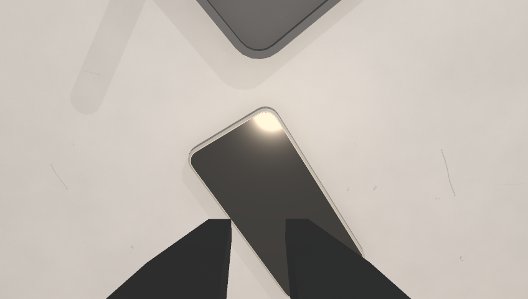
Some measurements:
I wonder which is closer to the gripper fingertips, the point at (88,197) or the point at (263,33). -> point at (263,33)
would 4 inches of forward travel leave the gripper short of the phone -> Yes
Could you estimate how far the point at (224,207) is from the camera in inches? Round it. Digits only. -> 11
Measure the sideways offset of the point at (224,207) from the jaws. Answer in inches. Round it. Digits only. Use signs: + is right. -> -1
